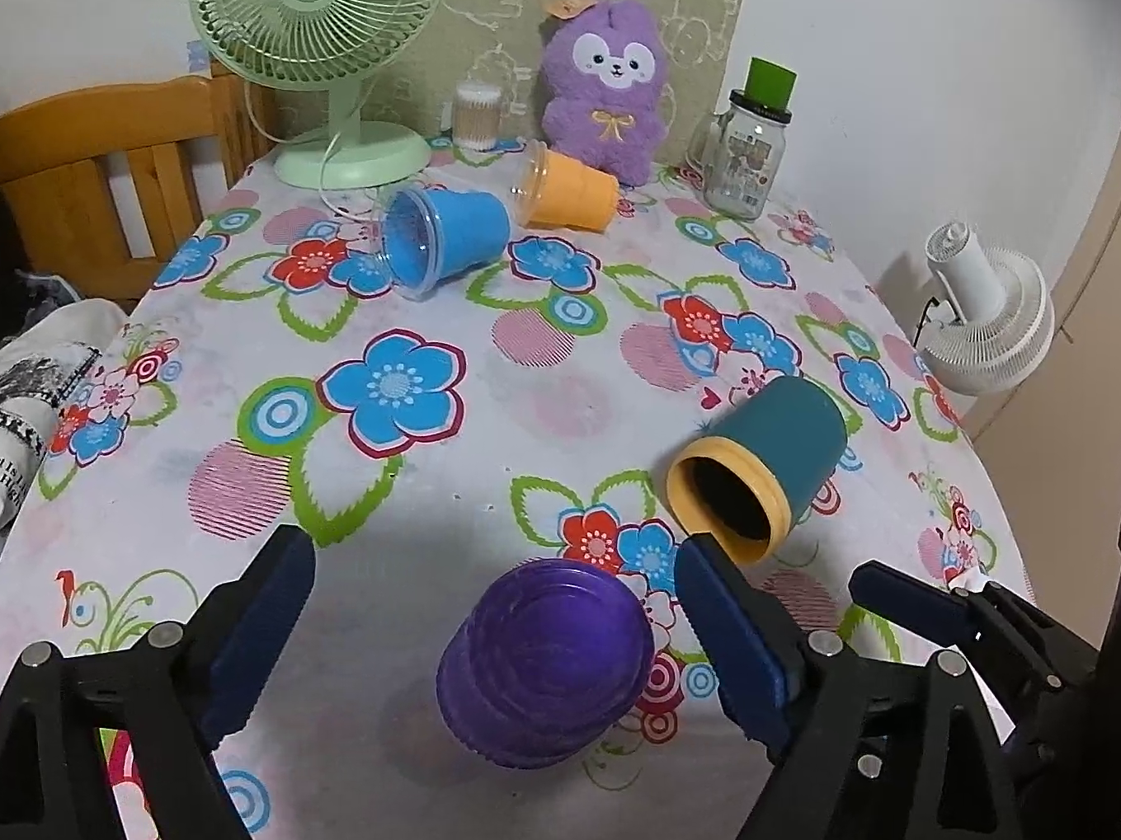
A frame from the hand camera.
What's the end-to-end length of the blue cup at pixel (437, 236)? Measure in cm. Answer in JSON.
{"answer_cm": 9.6}
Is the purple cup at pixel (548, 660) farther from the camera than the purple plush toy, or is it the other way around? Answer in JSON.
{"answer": "purple plush toy"}
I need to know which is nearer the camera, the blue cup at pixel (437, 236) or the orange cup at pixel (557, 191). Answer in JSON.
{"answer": "blue cup"}
